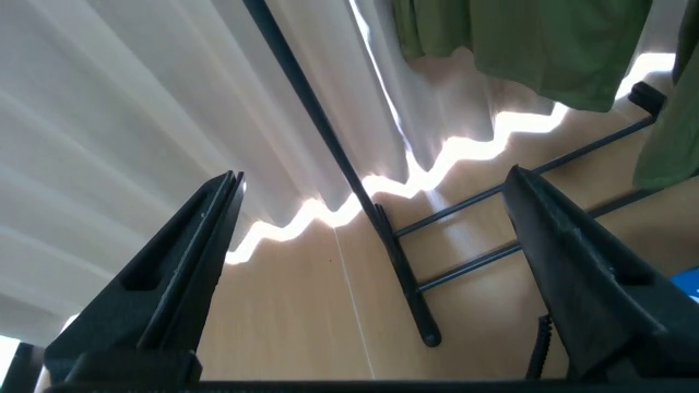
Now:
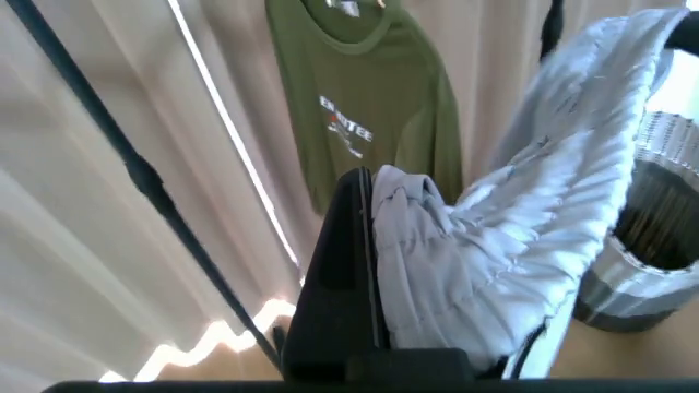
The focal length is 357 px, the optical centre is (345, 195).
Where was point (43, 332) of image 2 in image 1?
[141, 192]
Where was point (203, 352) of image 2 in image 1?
[300, 227]
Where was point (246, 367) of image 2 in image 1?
[343, 243]
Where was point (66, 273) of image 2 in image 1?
[147, 122]
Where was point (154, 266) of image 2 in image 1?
[237, 118]
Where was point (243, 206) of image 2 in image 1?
[332, 29]
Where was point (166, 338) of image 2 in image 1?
[262, 213]
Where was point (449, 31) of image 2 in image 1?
out of view
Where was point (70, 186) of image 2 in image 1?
out of view
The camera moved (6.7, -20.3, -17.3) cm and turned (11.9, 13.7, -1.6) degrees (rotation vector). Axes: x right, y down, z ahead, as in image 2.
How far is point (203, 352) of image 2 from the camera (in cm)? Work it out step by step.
Same point in image 1: (300, 227)
Lens distortion: small
Without the rotation = (300, 227) rotated by (-11.9, -13.7, 1.6) degrees = (202, 307)
Shift in y = 307 - 352 = -45 px
Pixels from centre = 307 - 195 = 112 px
Depth = (focal length * move down - pixels from centre * move ahead) / shift = (357 * (-20.3) - 112 * (-17.3)) / (-45) = (-7247.1 - (-1937.6)) / (-45) = -5309.5 / (-45) = 118.0 cm
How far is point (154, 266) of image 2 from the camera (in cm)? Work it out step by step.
Same point in image 1: (237, 118)
Lens distortion: small
Without the rotation = (237, 118) rotated by (-11.9, -13.7, 1.6) degrees = (140, 185)
Shift in y = 185 - 266 = -81 px
Pixels from centre = 185 - 195 = -10 px
Depth = (focal length * move down - pixels from centre * move ahead) / shift = (357 * (-20.3) - (-10) * (-17.3)) / (-81) = (-7247.1 - 173) / (-81) = -7420.1 / (-81) = 91.6 cm
